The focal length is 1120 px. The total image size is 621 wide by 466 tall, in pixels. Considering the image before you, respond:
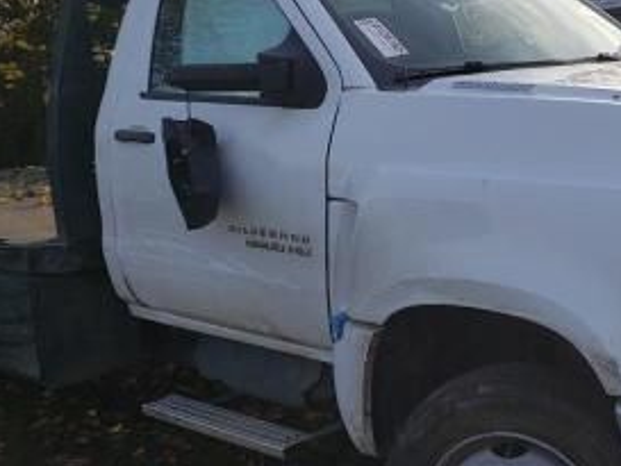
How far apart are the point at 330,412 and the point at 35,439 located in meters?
1.75

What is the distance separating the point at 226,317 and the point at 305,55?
104 cm

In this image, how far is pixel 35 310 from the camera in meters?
4.69

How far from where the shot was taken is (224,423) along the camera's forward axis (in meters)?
4.08

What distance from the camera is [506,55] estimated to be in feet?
12.9

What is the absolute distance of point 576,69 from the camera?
3820 millimetres

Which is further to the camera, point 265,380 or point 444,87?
point 265,380

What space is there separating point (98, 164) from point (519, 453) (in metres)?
2.20

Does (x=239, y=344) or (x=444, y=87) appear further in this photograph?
(x=239, y=344)

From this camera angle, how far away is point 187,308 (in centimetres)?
435

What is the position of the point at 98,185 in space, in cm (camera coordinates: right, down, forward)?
(-83, -19, 464)

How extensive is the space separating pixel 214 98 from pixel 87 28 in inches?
38.4

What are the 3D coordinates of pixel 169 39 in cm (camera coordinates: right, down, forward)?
(-53, -74, 442)

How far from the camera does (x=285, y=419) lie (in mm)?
4887

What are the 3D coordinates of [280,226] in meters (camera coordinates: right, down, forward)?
(-0.09, -0.02, 3.78)

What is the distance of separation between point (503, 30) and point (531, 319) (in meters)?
1.48

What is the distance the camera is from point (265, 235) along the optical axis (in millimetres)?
3858

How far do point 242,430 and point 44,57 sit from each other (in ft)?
18.7

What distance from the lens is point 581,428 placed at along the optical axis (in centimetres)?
298

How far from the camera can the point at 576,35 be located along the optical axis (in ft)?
14.1
